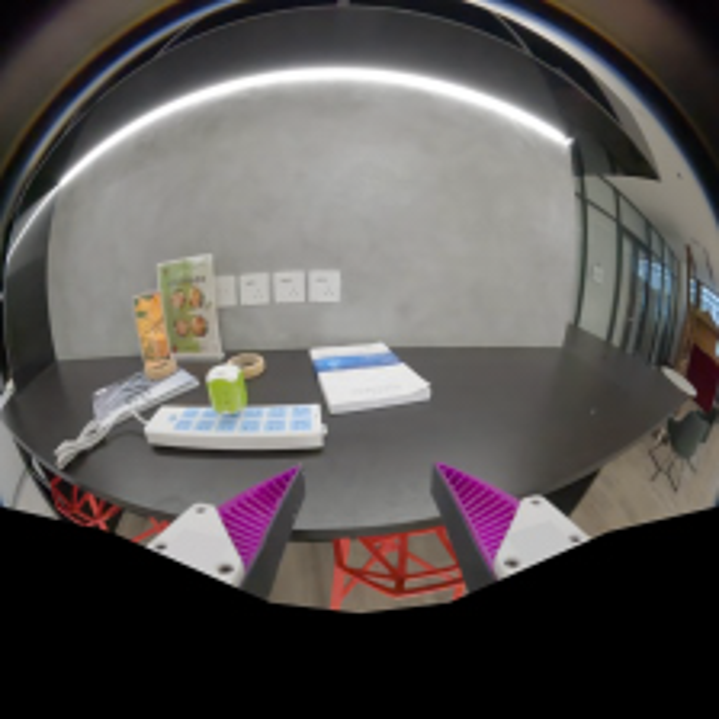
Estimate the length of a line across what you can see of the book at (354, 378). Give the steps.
Real span ≈ 21.9 cm
Edge pixels: (318, 381), (414, 374)
Span in the image = sqrt((414 - 318)^2 + (381 - 374)^2) = 96 px
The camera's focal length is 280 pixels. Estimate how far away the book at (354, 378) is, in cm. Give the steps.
Depth = focal length * real span / span in the image = 280 * 21.9 / 96 = 63.9 cm
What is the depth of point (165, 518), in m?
0.269
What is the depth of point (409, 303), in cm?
82.2
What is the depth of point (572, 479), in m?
0.333
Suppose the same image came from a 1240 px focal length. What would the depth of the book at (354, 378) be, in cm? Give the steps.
Depth = focal length * real span / span in the image = 1240 * 21.9 / 96 = 282.9 cm
